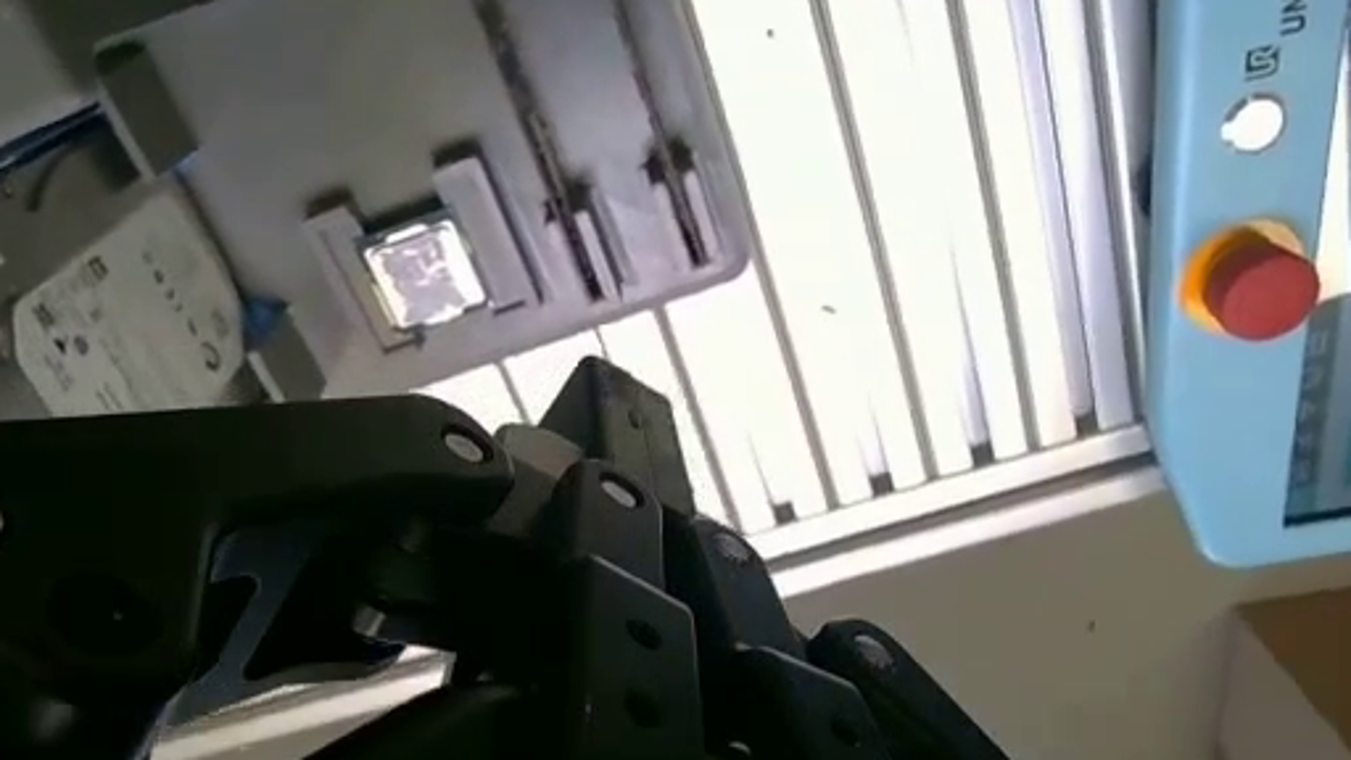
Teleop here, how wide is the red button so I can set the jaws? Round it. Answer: Best guess: 3 centimeters.
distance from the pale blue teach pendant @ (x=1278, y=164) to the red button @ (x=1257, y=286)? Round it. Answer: Estimated: 4 centimeters.
